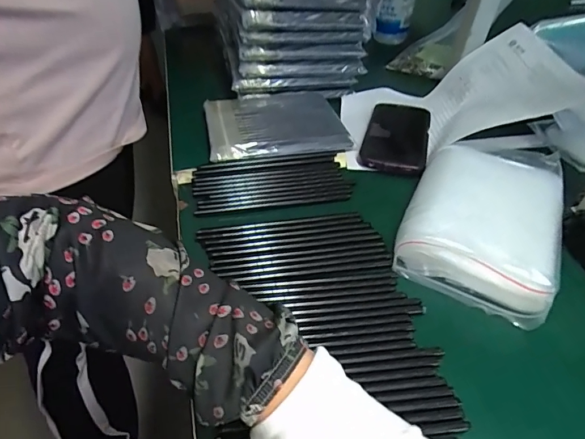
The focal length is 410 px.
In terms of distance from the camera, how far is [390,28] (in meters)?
0.88

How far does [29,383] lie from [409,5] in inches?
39.72

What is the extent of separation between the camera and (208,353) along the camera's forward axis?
8.83 inches

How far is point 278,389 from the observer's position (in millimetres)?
224

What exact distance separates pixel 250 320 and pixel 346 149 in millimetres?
357

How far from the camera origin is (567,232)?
43.2cm

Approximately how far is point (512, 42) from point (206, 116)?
452mm

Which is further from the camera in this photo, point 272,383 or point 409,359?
point 409,359

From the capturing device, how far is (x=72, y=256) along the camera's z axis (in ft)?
0.74

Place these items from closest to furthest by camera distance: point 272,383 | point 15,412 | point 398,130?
point 272,383 < point 15,412 < point 398,130

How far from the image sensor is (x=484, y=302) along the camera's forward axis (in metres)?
0.38

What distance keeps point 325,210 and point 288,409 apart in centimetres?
26.9

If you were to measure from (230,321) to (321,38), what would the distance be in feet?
1.69

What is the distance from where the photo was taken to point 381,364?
0.33 m

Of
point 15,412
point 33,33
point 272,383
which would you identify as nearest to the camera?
point 272,383

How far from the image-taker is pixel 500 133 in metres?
0.60

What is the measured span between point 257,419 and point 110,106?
48.5cm

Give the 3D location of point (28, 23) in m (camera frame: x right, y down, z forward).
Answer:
(-0.292, -0.216, 0.437)

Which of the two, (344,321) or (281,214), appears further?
(281,214)

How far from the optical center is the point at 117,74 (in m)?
0.55

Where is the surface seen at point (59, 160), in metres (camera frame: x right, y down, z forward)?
(-0.301, -0.077, 0.515)

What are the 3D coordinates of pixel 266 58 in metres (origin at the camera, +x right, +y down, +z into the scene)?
(-0.039, -0.240, 0.616)
